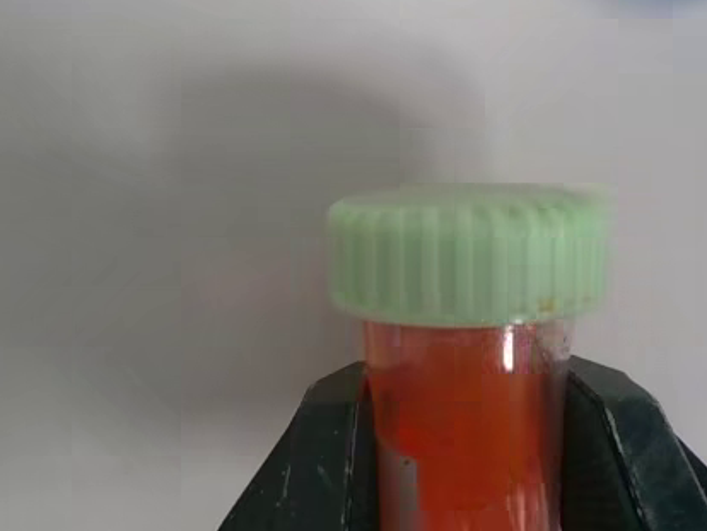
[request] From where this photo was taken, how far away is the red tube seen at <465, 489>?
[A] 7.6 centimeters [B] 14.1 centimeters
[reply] [A]
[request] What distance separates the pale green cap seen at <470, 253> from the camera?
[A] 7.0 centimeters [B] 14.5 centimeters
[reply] [A]
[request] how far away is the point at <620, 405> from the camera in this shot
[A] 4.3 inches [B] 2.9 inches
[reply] [B]
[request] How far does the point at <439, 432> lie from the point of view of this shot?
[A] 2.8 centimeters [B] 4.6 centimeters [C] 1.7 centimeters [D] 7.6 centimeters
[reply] [D]
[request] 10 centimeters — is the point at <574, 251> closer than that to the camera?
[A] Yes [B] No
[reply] [A]
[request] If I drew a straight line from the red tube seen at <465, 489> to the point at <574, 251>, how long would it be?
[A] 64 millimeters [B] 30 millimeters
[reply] [B]
